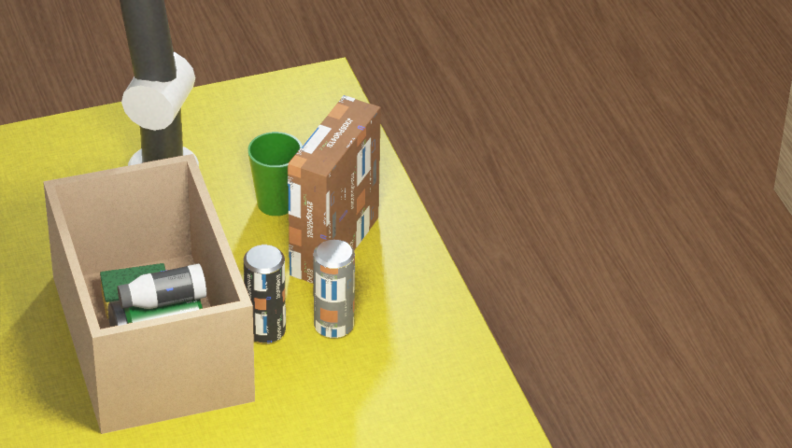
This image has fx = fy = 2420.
### In the actual world, the box seen at (334, 183) is how far from the bottle seen at (163, 288)?
A. 0.40 m
B. 0.27 m
C. 0.60 m
B. 0.27 m

### Quick one: depth of the bottle seen at (163, 288)?
A. 1.53 m
B. 2.16 m
C. 4.32 m
D. 3.05 m
D. 3.05 m

### Tell me how far into the scene the can seen at (266, 292) sits, measured from the camera.
A. 3.09 m
B. 2.10 m
A. 3.09 m

### How far apart are the spot at pixel (450, 148) and the can seen at (266, 292) in real space, point to point?
A. 1.61 m
B. 2.67 m
A. 1.61 m

### what is distance of the spot at pixel (148, 131) to the camera
A. 6.44 m
B. 3.30 m
B. 3.30 m

